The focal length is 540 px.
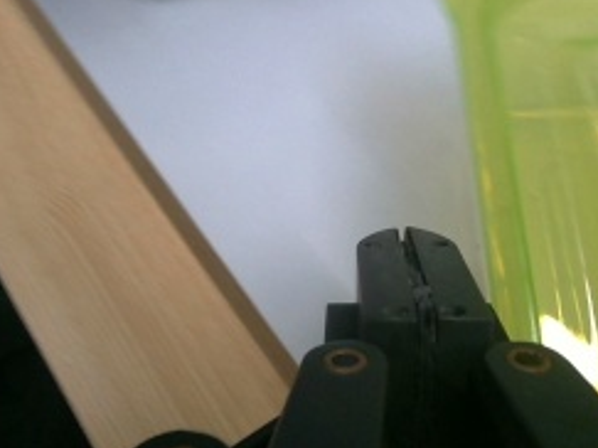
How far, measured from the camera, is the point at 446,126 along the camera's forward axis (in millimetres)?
157

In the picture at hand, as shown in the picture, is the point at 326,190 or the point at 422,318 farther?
the point at 326,190

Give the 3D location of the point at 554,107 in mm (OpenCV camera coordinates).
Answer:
(85, -39, 171)

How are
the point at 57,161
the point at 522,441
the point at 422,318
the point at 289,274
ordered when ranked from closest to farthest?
1. the point at 522,441
2. the point at 422,318
3. the point at 289,274
4. the point at 57,161

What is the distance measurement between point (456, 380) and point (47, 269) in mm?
135

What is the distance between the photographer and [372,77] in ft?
0.54

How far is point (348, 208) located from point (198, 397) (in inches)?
2.62

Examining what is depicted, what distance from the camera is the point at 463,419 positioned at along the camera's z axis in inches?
2.96

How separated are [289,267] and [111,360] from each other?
0.188ft

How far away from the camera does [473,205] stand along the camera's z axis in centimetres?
14.6

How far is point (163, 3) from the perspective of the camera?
18.3 centimetres

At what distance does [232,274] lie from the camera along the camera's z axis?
0.15 metres

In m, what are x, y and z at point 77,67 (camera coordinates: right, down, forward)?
(-0.070, -0.050, 0.181)

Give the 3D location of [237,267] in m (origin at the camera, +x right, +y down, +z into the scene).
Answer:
(-0.016, 0.012, 0.150)

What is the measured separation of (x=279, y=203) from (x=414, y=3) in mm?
80

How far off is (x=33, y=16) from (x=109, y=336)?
0.11 metres

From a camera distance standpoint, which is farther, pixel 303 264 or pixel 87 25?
pixel 87 25

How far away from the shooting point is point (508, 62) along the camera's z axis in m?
0.18

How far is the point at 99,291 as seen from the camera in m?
0.16

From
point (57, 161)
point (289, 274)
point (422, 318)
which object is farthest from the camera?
point (57, 161)

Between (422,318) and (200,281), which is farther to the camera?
(200,281)

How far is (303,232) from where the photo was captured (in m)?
0.15

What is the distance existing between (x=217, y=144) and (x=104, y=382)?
0.246ft
